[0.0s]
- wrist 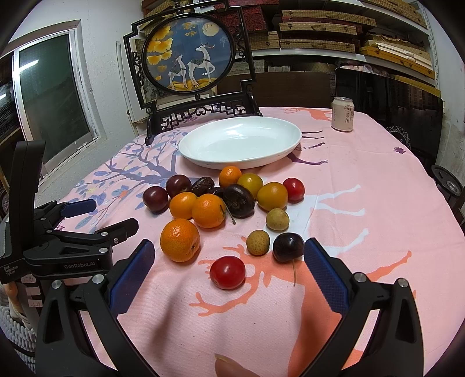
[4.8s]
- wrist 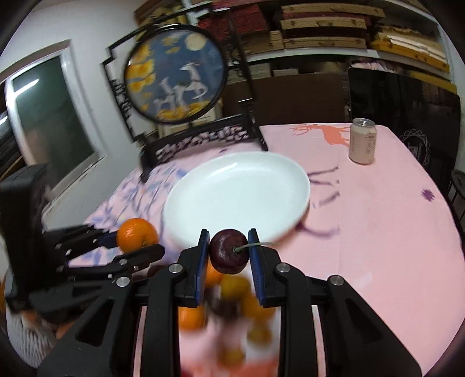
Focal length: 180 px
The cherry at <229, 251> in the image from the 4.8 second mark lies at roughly 9.9 cm from the camera.
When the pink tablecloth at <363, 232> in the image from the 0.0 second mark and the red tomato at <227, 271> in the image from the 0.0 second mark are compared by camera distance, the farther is the pink tablecloth.
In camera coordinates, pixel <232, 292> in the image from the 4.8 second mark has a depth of 17.0 cm.
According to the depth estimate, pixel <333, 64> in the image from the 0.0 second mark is 88.5 cm from the camera.
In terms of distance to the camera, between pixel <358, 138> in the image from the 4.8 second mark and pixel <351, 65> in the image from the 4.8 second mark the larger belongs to pixel <351, 65> in the image from the 4.8 second mark.
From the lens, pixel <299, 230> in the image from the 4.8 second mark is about 24.0 cm away.
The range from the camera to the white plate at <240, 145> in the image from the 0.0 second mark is 38.4 cm.
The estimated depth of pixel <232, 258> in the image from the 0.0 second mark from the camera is 14.9 cm.
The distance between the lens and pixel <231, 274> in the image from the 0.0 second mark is 13.6 cm.
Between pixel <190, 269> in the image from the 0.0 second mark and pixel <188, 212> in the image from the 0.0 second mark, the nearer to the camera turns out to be pixel <190, 269> in the image from the 0.0 second mark.
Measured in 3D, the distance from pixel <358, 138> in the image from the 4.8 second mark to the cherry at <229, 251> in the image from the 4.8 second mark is 35.3 cm.
